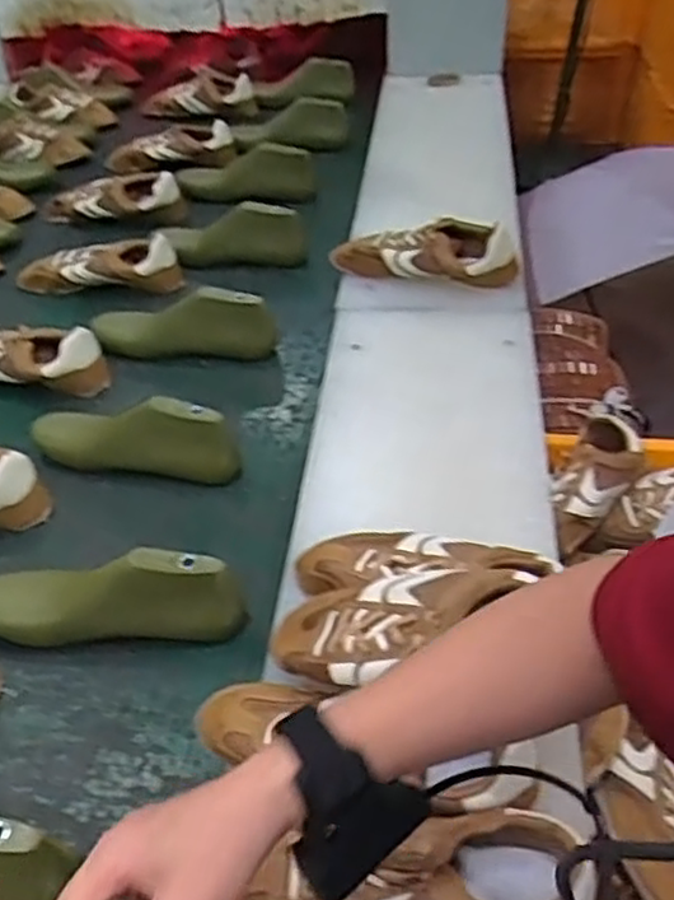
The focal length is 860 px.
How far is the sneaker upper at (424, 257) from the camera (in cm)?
115.9
